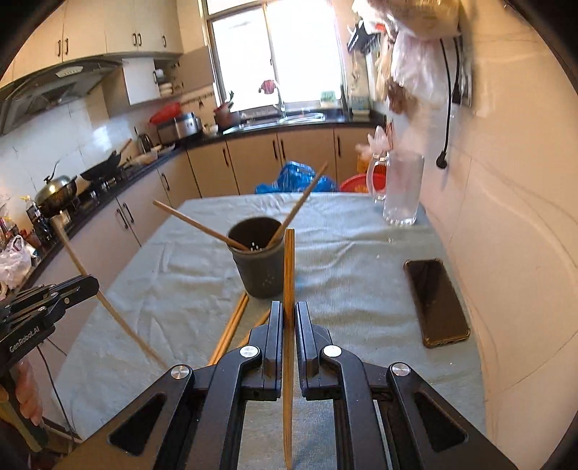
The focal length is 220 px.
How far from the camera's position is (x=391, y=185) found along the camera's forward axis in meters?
0.411

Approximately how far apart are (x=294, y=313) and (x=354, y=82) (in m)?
1.834

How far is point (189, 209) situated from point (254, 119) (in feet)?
4.995

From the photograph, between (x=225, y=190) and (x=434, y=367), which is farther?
(x=225, y=190)

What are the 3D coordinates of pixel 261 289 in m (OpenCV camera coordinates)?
(-0.035, 0.058, 0.327)

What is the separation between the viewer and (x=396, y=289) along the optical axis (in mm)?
315

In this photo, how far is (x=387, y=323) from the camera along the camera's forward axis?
0.900ft

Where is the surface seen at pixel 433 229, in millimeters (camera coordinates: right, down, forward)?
(327, -45, 410)

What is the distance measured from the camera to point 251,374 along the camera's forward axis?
7.2cm

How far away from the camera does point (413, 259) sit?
356mm

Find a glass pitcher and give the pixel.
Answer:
(401, 188)

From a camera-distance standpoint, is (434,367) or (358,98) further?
(358,98)

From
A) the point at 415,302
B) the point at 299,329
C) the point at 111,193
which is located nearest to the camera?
the point at 299,329

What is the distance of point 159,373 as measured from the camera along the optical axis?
24.7 cm

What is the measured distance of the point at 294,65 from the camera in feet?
4.699

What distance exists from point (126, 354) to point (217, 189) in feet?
5.123

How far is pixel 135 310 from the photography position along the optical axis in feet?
1.117

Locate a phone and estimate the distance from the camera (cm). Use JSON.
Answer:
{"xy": [435, 300], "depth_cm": 27.4}

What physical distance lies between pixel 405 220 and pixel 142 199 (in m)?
1.328
